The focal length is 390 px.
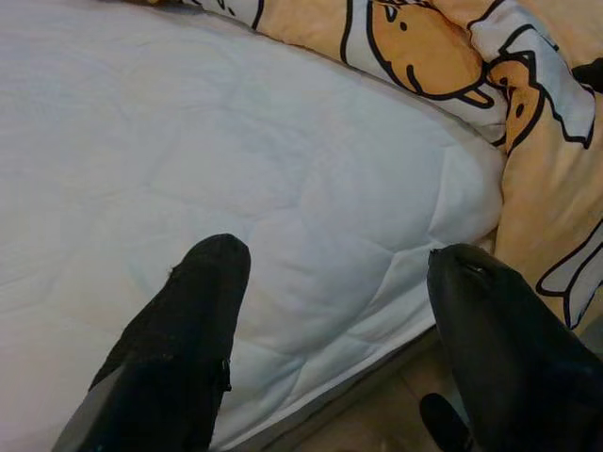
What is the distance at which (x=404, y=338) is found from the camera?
0.377 m

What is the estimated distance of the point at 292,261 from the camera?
0.304m

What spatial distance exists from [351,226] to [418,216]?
62 mm

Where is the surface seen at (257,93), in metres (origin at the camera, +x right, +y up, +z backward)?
(-0.045, 0.130, -0.376)

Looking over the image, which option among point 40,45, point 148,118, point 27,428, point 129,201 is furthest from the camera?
point 40,45

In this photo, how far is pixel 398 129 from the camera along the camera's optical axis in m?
0.354

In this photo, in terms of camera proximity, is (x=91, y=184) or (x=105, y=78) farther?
(x=105, y=78)

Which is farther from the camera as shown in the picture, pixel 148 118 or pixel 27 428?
pixel 148 118

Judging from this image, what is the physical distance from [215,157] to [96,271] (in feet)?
0.428

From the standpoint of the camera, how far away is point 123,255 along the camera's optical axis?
29.0 centimetres

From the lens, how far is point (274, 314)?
0.297 m

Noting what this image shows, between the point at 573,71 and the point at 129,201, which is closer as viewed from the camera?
the point at 129,201

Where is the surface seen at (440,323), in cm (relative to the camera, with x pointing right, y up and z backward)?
(3.3, -2.3, -9.4)

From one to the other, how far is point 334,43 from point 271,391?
0.323m

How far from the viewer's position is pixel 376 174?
1.100 feet

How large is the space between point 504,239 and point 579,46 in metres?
0.229

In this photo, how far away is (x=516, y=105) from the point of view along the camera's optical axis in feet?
1.080

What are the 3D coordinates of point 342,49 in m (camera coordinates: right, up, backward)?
(0.037, 0.173, -0.376)

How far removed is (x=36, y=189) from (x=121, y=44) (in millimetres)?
195

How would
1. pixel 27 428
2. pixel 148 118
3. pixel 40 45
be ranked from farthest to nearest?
1. pixel 40 45
2. pixel 148 118
3. pixel 27 428

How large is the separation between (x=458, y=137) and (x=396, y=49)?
0.333 ft

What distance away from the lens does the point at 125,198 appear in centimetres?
31.4

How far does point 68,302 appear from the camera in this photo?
27.2 centimetres
